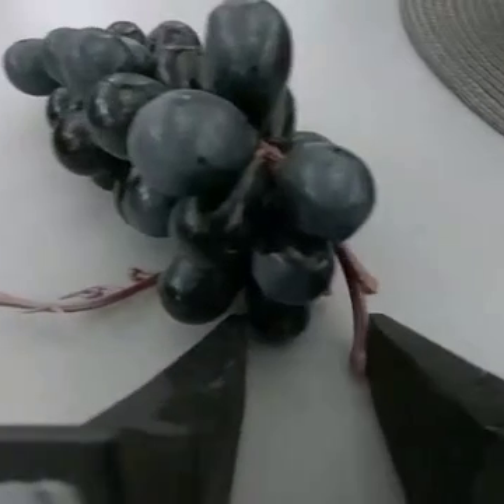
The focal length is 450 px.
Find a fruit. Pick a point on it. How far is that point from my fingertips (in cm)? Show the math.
Where the fingertips would meet: pixel (304, 330), depth ≈ 10.9 cm
Fruit: pixel (192, 133), depth ≈ 8.0 cm
Ahead = object depth - fingertip depth = 8.0 - 10.9 = -2.9 cm
Right of the fingertips ≈ -2.3 cm
Down from the fingertips ≈ -4.0 cm
Straight-line distance = √(ahead² + right² + down²) = √((-2.9)² + (-2.3)² + (-4.0)²) = 5.4 cm
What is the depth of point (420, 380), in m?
0.075
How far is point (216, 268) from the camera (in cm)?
9.0
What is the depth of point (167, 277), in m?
0.094
